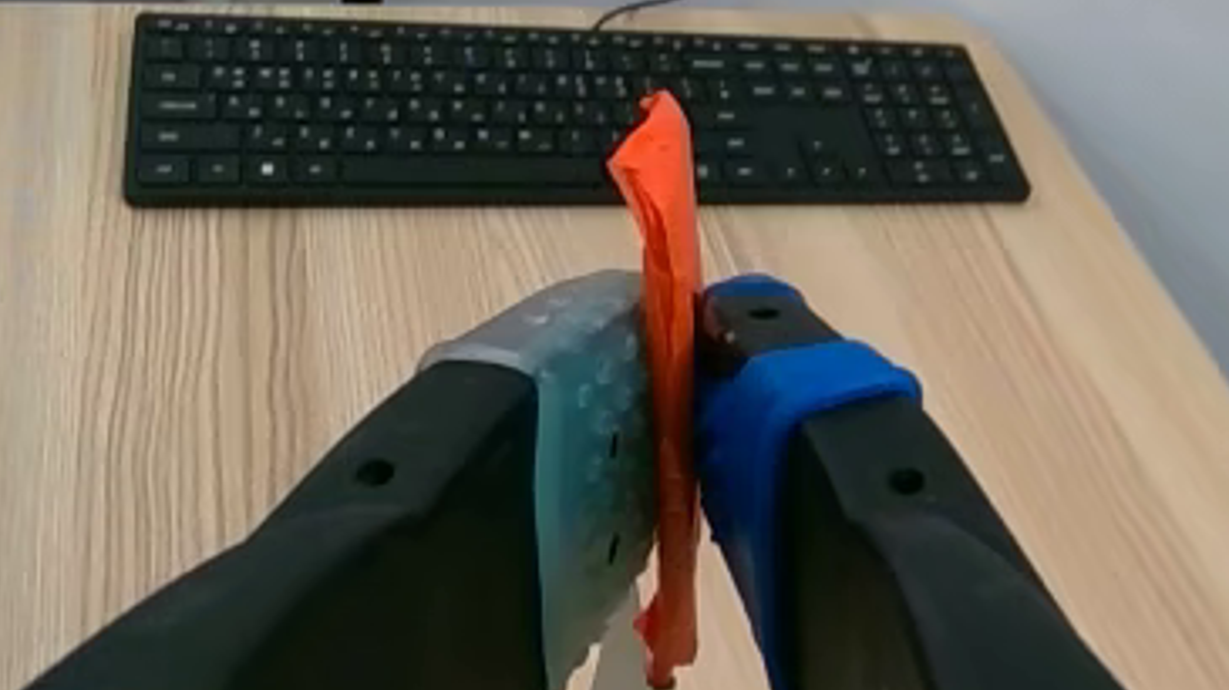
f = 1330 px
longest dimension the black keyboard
0.406 m
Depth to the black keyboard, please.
0.613 m
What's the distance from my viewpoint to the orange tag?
0.123 m
